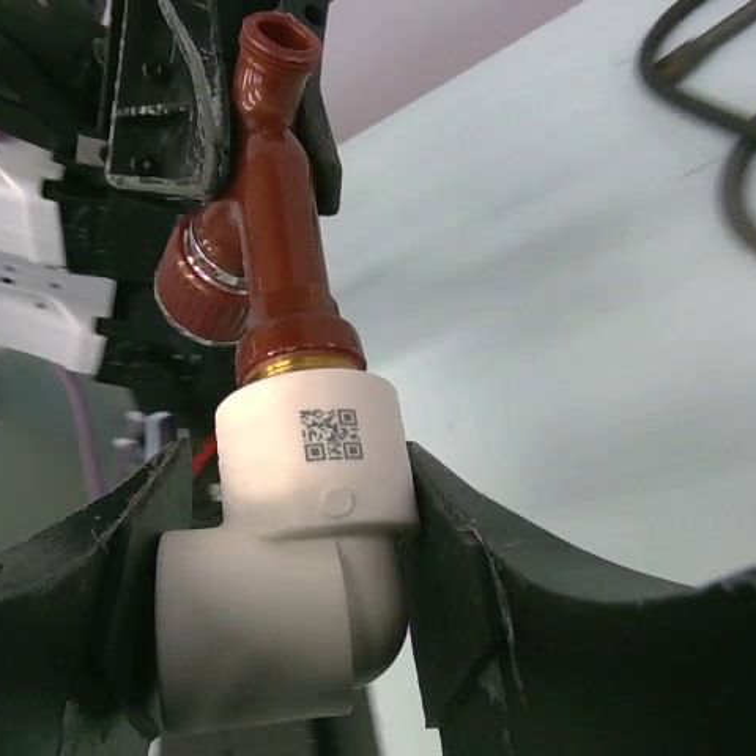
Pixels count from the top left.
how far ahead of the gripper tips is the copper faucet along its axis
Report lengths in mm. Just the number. 50
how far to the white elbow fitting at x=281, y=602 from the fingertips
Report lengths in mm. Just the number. 50
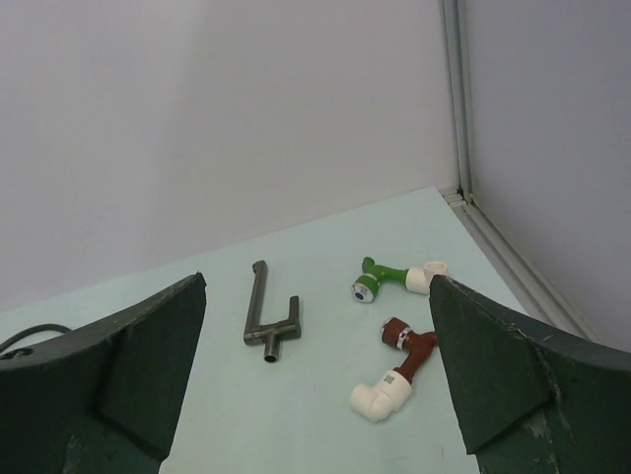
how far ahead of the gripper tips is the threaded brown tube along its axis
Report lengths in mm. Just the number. 136
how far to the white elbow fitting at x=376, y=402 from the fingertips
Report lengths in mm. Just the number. 345
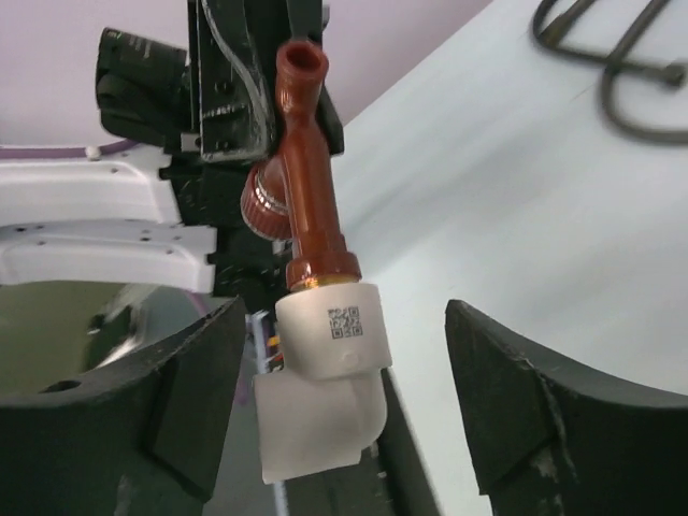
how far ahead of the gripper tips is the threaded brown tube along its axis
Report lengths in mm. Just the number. 40
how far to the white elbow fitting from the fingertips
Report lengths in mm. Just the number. 34
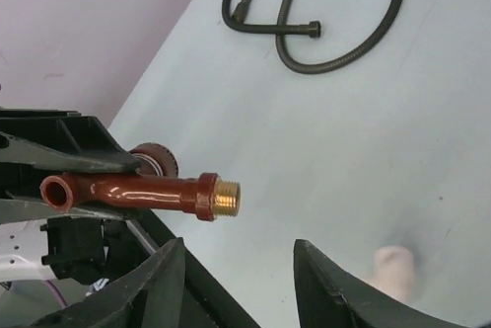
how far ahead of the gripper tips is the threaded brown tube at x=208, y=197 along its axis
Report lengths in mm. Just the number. 53
